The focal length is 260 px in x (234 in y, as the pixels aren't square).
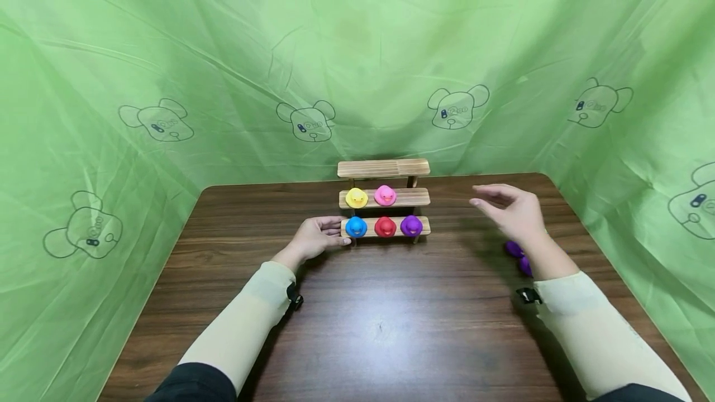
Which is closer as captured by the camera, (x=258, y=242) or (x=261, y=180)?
(x=258, y=242)

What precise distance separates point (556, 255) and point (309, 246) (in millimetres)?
415

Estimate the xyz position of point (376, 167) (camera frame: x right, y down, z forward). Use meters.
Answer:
(0.038, -0.078, 0.567)

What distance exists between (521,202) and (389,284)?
1.015 ft

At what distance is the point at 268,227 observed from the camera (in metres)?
0.668

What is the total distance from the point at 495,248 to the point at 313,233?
1.345 feet

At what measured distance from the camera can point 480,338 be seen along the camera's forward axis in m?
0.478

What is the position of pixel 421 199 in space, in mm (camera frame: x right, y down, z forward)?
(136, -1, 568)

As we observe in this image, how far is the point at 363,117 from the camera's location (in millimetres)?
538

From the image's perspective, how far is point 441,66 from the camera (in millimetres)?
459

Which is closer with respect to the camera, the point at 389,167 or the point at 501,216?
the point at 501,216

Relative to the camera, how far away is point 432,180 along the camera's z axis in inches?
31.51

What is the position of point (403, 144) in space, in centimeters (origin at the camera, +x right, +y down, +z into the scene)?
(10.8, -15.2, 63.4)

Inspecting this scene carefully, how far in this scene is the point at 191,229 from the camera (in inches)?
26.43

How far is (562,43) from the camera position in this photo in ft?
1.482

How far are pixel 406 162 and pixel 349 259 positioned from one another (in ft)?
0.896

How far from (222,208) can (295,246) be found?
338mm

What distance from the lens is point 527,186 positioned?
744 millimetres

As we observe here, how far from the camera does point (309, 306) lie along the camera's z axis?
1.735 feet

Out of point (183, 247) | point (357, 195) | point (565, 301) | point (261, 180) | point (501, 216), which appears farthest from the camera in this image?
point (261, 180)

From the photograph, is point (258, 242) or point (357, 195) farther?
point (258, 242)

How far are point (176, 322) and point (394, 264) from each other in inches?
18.36

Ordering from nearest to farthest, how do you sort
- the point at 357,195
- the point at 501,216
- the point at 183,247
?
the point at 501,216 < the point at 357,195 < the point at 183,247
